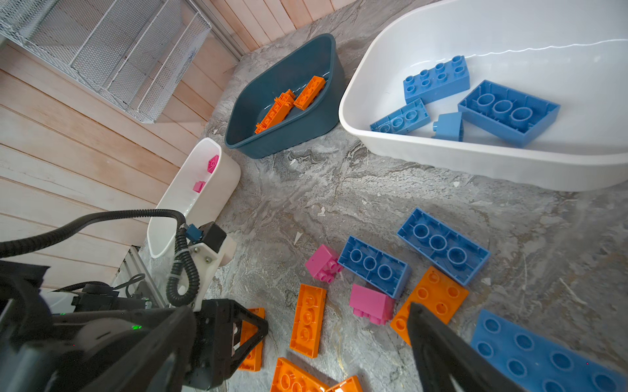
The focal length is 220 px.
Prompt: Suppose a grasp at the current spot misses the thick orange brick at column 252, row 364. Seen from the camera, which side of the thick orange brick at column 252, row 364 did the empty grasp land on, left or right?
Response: right

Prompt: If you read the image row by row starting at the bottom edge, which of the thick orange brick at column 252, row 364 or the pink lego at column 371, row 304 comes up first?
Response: the thick orange brick

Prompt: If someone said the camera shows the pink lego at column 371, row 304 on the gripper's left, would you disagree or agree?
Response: disagree

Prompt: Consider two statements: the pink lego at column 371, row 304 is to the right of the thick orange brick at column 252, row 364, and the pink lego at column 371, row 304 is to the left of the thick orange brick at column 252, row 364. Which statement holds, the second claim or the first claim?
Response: the first claim

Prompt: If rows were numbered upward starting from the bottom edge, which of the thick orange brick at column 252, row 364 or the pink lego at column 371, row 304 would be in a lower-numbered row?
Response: the thick orange brick

